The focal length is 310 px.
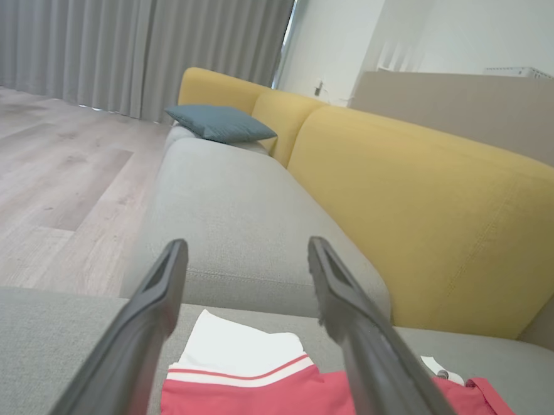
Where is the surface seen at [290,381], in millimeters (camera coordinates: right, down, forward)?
(15, 184, 317)

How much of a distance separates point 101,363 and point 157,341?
16 millimetres

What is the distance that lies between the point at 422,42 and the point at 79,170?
2001 millimetres

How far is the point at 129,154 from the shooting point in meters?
2.086

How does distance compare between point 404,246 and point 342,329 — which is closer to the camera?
point 342,329

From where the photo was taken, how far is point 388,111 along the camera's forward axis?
58.78 inches

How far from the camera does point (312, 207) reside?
1017 mm

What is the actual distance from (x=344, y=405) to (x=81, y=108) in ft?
11.770

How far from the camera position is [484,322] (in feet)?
2.255

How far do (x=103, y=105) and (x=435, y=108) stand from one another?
322.1cm

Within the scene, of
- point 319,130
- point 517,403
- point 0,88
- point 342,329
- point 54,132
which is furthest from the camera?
point 0,88

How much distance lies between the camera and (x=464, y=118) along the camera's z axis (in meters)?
1.097

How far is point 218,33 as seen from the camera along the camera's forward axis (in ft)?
10.598

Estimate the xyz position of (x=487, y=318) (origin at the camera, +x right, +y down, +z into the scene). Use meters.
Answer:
(0.454, 0.240, 0.685)

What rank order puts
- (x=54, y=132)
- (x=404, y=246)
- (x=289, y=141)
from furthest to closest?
(x=54, y=132) → (x=289, y=141) → (x=404, y=246)

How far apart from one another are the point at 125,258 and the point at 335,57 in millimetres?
1848

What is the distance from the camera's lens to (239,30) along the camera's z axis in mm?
3272

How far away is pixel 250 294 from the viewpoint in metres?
0.568

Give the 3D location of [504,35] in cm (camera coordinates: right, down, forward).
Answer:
(91.7, -69.6, 131.5)

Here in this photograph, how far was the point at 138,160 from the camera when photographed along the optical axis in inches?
79.75

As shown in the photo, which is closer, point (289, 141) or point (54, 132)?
point (289, 141)

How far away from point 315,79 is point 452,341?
86.58 inches

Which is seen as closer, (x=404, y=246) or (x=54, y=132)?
(x=404, y=246)
